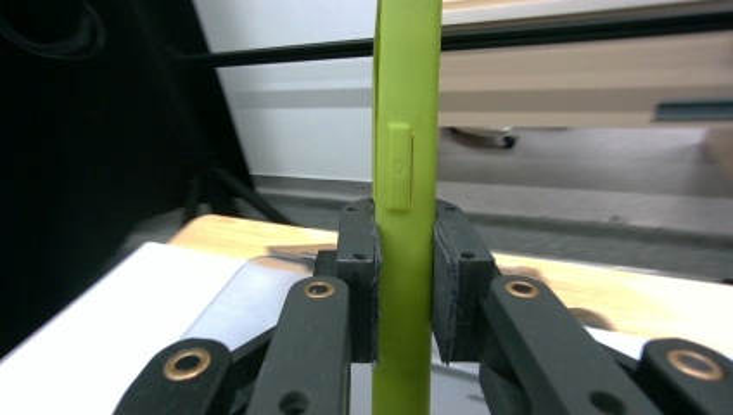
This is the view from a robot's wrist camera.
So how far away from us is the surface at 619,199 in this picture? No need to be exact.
138 cm

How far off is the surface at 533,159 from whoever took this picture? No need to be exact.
169 cm

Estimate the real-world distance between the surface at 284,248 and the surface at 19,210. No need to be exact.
102 cm

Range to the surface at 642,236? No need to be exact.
122 cm

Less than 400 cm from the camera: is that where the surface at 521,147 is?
yes

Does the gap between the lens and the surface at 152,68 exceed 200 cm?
no

